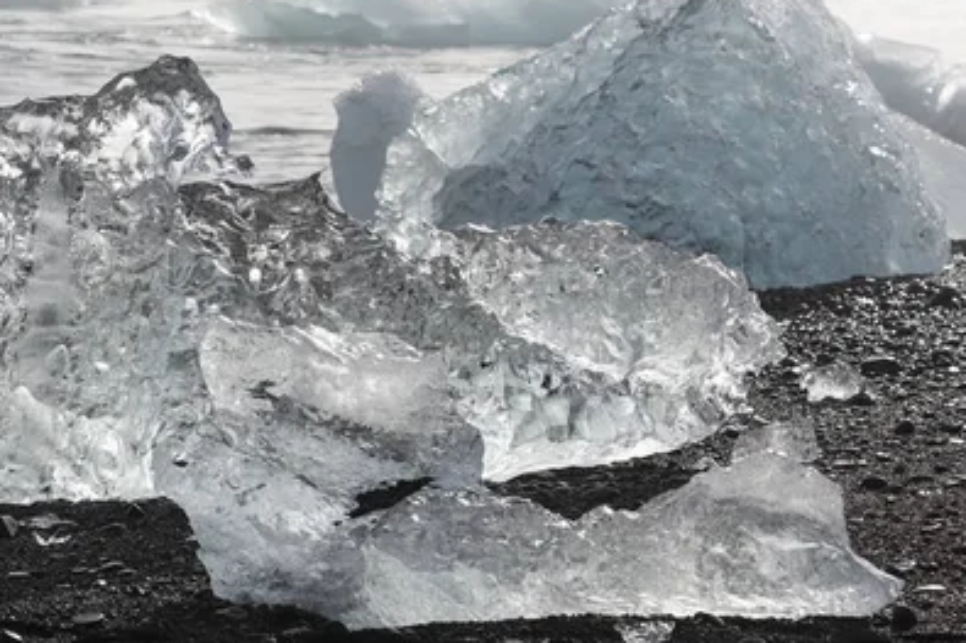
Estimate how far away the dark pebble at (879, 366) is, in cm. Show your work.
Endpoints: (860, 368), (900, 364)
True size ~ 12.8 cm
Apparent size = sqrt((900 - 860)**2 + (368 - 364)**2) = 40 px
Focal length ~ 1770 px
Depth = focal length * true size / apparent size = 1770 * 12.8 / 40 = 566.4 cm
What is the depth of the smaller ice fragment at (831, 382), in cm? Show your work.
Endpoints: (798, 384), (863, 379)
True size ~ 19.3 cm
Apparent size = sqrt((863 - 798)**2 + (384 - 379)**2) = 65 px
Depth = focal length * true size / apparent size = 1770 * 19.3 / 65 = 525.6 cm
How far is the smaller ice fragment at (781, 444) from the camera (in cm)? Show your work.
Endpoints: (732, 449), (820, 451)
True size ~ 19.3 cm
Apparent size = sqrt((820 - 732)**2 + (451 - 449)**2) = 88 px
Depth = focal length * true size / apparent size = 1770 * 19.3 / 88 = 388.2 cm
